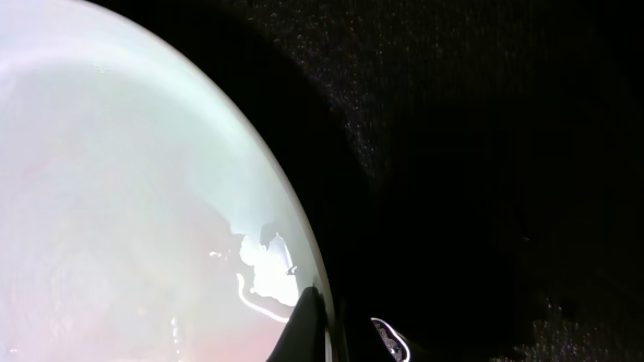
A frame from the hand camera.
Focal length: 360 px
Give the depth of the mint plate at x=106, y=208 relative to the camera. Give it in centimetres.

It's about 12.2 centimetres away.

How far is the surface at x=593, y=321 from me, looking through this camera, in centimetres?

Maybe 9.3 centimetres.

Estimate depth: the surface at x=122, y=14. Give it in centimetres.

Somewhere near 11.2 centimetres.

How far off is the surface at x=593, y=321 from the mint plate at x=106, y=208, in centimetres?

15.3 centimetres or so.

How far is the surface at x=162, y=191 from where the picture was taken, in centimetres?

Depth: 11.5 centimetres.

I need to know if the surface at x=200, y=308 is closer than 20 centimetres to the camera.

Yes.

